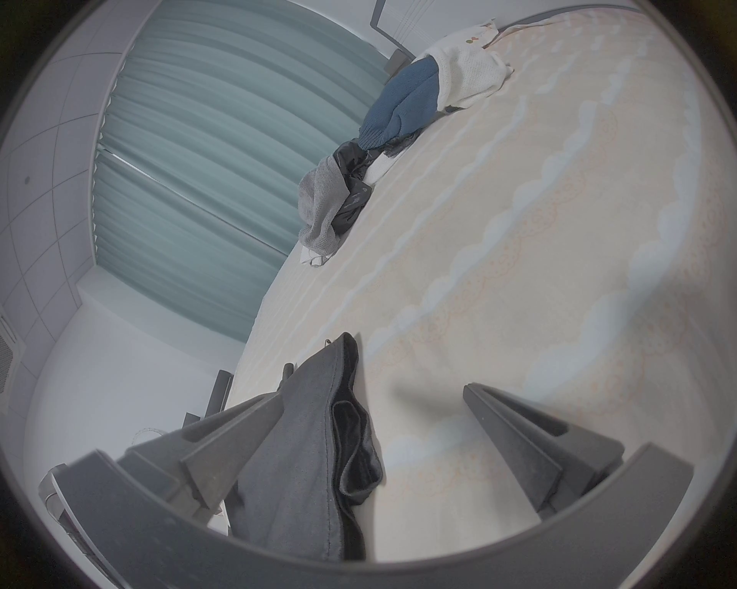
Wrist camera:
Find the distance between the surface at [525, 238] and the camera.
8.5 cm

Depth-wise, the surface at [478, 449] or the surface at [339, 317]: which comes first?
the surface at [478, 449]

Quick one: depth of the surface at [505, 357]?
7.2 cm

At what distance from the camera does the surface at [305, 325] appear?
30.2 cm

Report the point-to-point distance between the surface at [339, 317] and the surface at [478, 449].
17.9 cm

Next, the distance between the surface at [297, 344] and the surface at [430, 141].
37.4 cm

